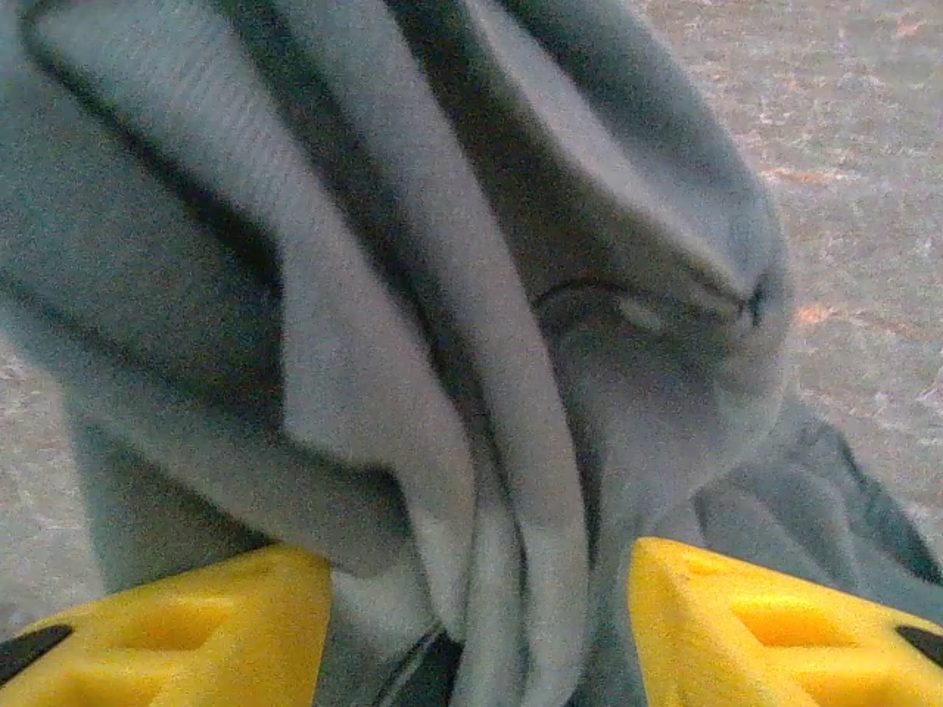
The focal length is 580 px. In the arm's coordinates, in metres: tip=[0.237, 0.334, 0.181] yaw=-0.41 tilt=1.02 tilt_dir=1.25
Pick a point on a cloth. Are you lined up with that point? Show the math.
Cloth: at (305, 220)
Spot straight below the gripper: (479, 565)
Error right in the picture ≈ -0.011 m
Error up in the picture ≈ 0.026 m
Picture right, in the arm's axes = (cos(yaw), sin(yaw)) = (cos(-0.41), sin(-0.41)) = (0.917, -0.399)
Picture up, in the arm's axes = (-sin(yaw), cos(yaw)) = (0.399, 0.917)
Move = error right × picture right + error up × picture up = -0.011 × (0.917, -0.399) + 0.026 × (0.399, 0.917) = (0.000, 0.028) m
Target = tip + move = (0.237, 0.334) + (0.000, 0.028) = (0.237, 0.362) m
Distance to move = √(0.000² + 0.028²) = 0.028 m
Lined up (within 0.02 m)? 0.028 ≥ 0.02, so no
